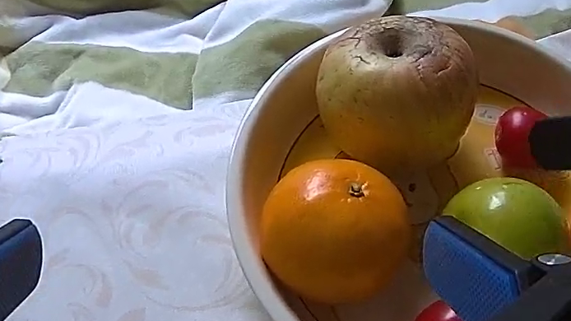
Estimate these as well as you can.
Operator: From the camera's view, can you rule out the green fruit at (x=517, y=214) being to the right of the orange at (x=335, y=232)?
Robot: no
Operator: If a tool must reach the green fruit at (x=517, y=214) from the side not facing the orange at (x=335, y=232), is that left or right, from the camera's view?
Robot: right
